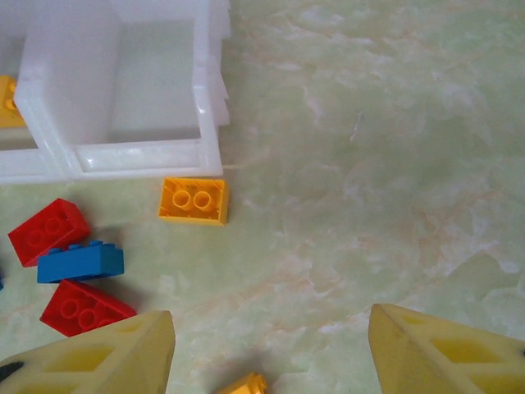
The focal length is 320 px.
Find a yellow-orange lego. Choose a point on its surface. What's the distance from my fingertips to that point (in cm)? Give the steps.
Where the fingertips would meet: pixel (270, 322), depth: about 9.3 cm
Yellow-orange lego: pixel (190, 200), depth: about 24.0 cm
Ahead = object depth - fingertip depth = 24.0 - 9.3 = 14.7 cm
Right of the fingertips: about -5.7 cm
Down from the fingertips: about -3.4 cm
Distance = sqrt(ahead^2 + right^2 + down^2) = sqrt(14.7^2 + (-5.7)^2 + (-3.4)^2) = 16.1 cm
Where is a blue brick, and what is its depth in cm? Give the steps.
Pixel: (97, 260)
Edges: (76, 244), (82, 280)
Apparent span = sqrt((82 - 76)^2 + (280 - 244)^2) = 36 px
Actual span: about 2.6 cm
Depth = focal length * actual span / apparent span = 320 * 2.6 / 36 = 23.1 cm
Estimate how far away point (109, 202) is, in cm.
26.8
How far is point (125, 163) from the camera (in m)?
0.235
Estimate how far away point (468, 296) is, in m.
0.220
